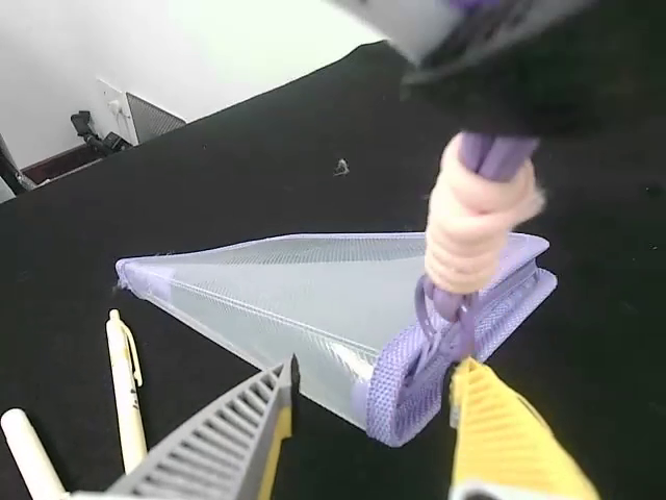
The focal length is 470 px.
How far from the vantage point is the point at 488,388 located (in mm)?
101

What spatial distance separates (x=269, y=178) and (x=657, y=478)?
1.050 feet

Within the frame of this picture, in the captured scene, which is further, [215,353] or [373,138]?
[373,138]

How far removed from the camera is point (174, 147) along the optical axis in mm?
426

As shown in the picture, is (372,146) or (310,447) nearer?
(310,447)

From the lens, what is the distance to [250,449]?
0.079m

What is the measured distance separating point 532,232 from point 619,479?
0.571ft

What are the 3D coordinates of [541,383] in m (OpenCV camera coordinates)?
(0.126, 0.079, 0.272)

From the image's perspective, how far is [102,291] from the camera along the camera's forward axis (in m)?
0.318

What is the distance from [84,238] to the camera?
1.151 ft

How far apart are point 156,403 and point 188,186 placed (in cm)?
18.6

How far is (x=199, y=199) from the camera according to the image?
14.95 inches

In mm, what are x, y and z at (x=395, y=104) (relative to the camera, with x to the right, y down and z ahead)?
(74, -141, 474)

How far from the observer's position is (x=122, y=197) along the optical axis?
0.381m

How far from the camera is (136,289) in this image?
0.308 m

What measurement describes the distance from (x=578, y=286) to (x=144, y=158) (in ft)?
1.173

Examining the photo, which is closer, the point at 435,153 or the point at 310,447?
the point at 310,447
